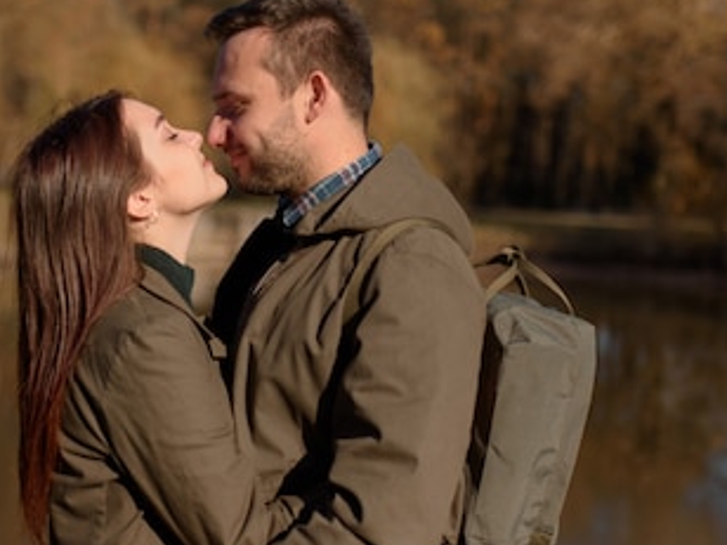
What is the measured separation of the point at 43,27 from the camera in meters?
28.3

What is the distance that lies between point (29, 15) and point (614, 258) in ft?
46.5

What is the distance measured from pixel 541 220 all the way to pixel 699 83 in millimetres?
6752

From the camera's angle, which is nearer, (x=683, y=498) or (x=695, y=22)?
(x=683, y=498)

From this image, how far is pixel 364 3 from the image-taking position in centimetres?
4179

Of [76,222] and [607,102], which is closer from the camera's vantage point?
[76,222]

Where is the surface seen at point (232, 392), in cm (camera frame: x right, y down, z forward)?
(-22, 20, 223)

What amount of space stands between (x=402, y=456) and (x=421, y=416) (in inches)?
2.7

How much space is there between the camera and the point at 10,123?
1158 inches

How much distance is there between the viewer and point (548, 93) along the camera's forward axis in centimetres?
3816

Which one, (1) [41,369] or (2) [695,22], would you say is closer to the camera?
(1) [41,369]

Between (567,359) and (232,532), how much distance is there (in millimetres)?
616

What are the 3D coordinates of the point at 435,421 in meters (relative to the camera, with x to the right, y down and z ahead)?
(0.11, 0.23, 2.07)

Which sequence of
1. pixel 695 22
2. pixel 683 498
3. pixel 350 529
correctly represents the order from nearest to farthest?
pixel 350 529 → pixel 683 498 → pixel 695 22

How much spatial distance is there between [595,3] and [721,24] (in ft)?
12.5

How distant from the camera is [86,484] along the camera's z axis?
7.05ft

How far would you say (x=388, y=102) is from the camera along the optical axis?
32.5 metres

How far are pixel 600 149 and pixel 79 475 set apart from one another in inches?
1484

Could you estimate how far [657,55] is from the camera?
3267 cm

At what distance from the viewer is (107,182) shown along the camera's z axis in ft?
7.18

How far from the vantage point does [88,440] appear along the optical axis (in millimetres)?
2127

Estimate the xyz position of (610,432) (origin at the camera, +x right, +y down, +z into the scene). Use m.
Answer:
(2.03, 1.33, 11.30)

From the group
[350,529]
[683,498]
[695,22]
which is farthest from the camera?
[695,22]
